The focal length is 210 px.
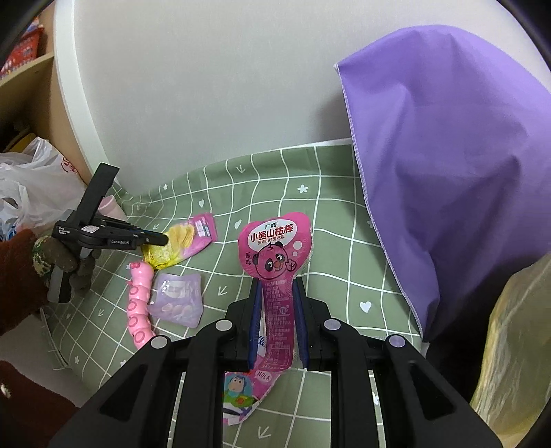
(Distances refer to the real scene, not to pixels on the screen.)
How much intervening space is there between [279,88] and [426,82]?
0.178 m

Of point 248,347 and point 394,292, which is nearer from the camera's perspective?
point 248,347

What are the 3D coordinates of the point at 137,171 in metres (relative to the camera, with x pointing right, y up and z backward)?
(-0.303, 0.133, -0.383)

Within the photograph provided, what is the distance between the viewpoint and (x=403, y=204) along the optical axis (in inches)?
7.79

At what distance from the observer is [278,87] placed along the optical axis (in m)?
0.227

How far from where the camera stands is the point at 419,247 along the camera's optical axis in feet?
0.698

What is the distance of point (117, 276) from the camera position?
0.272 metres

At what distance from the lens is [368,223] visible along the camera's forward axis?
0.221 meters

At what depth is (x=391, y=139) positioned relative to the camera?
0.569 feet

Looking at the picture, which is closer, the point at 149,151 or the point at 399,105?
the point at 399,105

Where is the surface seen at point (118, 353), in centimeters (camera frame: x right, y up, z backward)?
(-19.6, -15.3, -17.8)

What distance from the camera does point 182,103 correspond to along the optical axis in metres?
0.262

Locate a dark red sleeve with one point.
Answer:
[16, 276]

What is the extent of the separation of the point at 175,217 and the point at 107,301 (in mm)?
197

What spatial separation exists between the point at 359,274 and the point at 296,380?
0.121 metres

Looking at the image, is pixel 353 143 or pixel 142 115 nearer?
pixel 353 143

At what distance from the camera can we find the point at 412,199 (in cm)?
19.1

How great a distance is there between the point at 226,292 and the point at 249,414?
14.2cm
